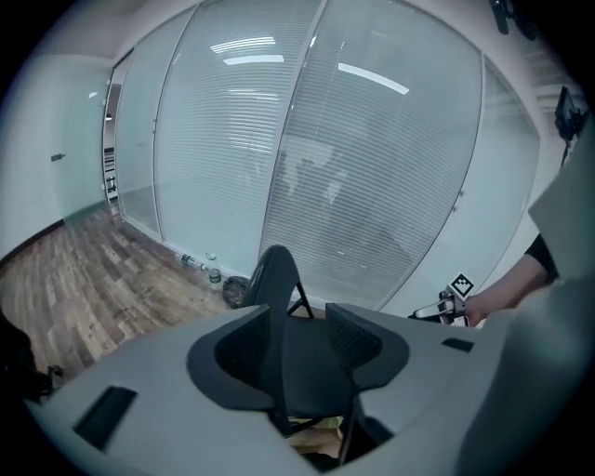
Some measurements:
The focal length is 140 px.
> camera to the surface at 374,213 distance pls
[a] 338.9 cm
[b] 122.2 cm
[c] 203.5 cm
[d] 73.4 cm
[d]
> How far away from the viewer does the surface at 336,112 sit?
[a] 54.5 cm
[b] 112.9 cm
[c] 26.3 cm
[a]
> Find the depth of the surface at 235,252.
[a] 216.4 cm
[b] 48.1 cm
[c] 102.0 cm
[c]
